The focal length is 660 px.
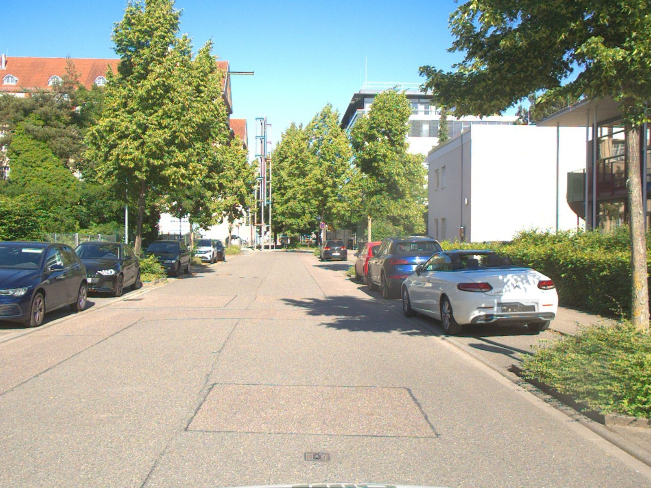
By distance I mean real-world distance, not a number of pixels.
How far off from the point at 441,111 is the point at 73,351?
5997mm

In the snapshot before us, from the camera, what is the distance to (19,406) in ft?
20.5

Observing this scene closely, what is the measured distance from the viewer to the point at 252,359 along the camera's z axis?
28.5 ft

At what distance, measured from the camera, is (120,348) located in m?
9.57

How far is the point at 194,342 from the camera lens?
10.1 metres

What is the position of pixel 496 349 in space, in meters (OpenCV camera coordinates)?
(2.50, 1.47, 9.69)

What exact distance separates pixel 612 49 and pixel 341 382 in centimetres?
424

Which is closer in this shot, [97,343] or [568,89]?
[568,89]

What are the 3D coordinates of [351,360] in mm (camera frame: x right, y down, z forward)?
(352, 1493, 8891)

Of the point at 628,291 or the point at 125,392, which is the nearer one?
the point at 125,392

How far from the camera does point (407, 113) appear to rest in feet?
95.5

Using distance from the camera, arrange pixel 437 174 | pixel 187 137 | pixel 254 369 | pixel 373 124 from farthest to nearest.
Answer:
pixel 437 174
pixel 373 124
pixel 187 137
pixel 254 369

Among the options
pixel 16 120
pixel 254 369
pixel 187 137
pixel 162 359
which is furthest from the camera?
pixel 16 120

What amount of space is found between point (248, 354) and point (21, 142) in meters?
30.5

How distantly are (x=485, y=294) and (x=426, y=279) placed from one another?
2.23 meters

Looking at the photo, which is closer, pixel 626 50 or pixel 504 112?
pixel 626 50

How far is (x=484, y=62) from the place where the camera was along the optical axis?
7.56m

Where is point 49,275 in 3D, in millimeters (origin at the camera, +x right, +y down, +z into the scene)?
(-5157, 561, 12169)

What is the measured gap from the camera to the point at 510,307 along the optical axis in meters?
10.6

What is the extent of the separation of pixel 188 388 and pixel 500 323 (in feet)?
19.0

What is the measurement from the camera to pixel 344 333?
11.4 m

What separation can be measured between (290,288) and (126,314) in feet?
27.4

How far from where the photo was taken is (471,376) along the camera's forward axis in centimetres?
789
